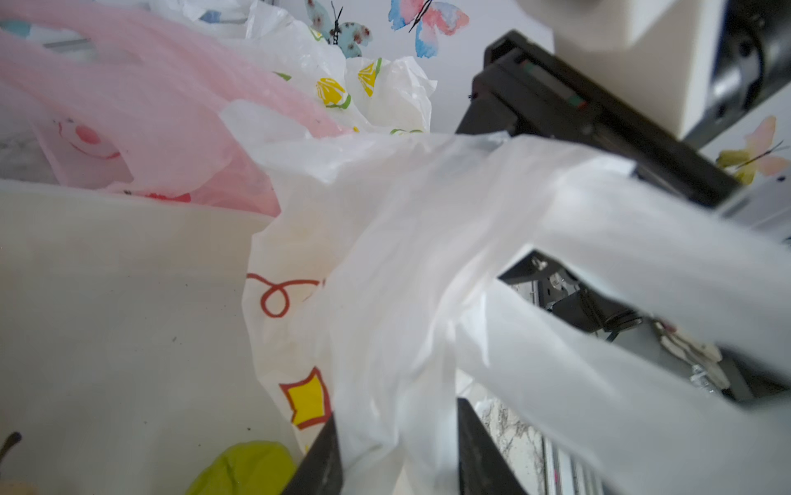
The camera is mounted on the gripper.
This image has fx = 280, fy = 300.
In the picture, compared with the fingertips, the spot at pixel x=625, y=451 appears lower.
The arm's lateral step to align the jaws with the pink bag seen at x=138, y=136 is 15.2 centimeters left.
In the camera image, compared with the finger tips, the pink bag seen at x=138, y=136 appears higher.
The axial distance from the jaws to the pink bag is 11.0 centimeters.
